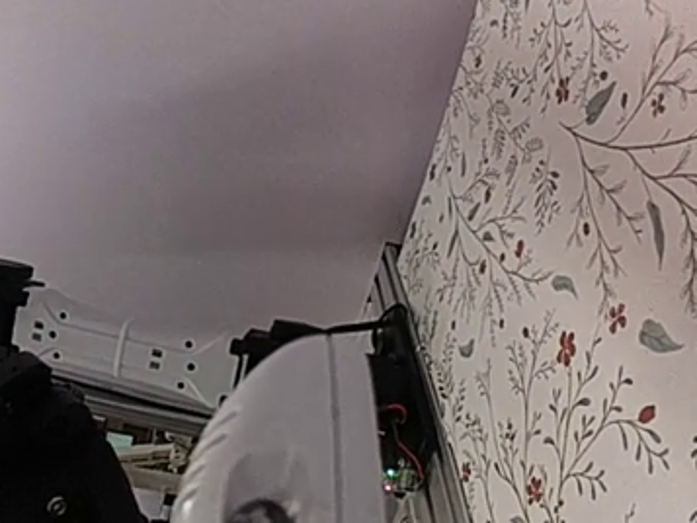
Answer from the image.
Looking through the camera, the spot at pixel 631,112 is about 0.32 m away.
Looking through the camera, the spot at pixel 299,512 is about 0.05 m away.
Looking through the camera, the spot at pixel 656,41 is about 0.30 m away.
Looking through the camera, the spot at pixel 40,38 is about 0.62 m away.
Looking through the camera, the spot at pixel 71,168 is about 0.69 m away.
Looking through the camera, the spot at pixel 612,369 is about 0.30 m away.
